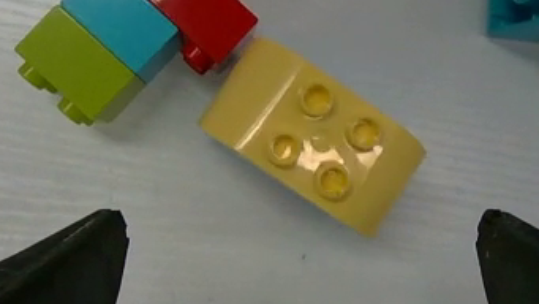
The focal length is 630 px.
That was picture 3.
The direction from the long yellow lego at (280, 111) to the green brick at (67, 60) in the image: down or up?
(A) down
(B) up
B
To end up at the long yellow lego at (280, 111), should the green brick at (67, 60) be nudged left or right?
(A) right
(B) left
A
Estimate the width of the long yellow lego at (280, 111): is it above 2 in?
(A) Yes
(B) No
B
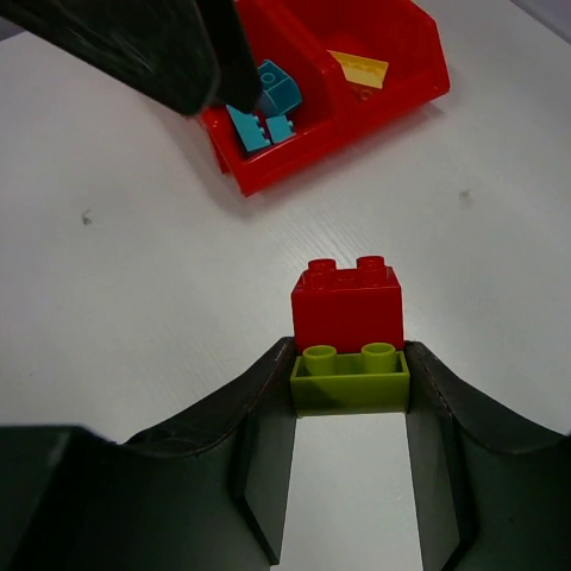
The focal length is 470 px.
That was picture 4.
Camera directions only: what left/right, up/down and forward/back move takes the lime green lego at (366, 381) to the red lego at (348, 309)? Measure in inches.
left 0.2 in / up 0.7 in / forward 0.5 in
